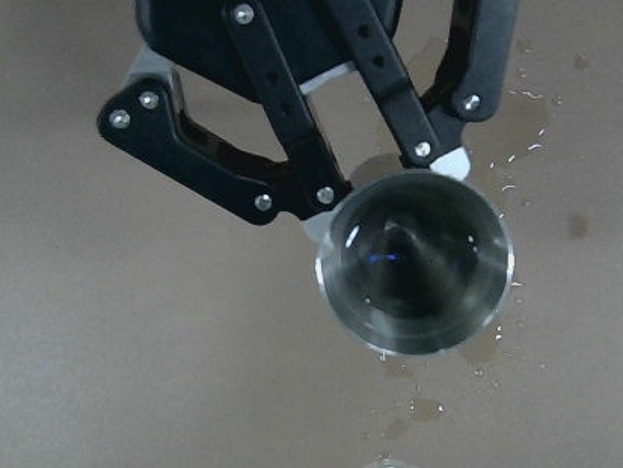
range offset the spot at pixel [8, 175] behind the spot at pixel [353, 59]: 21.4 centimetres
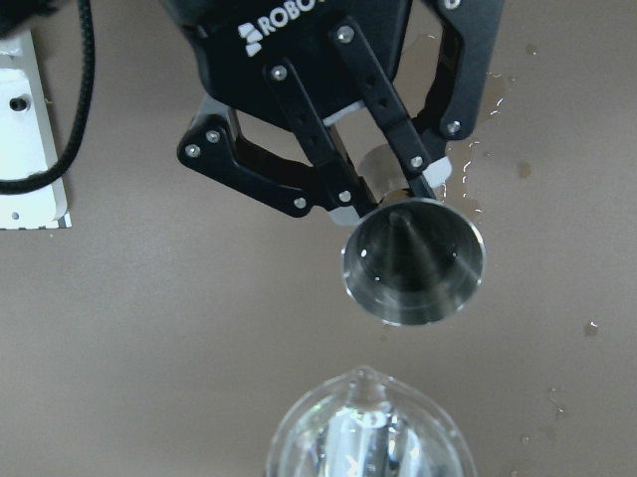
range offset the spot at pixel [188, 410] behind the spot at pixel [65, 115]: 7.1 centimetres
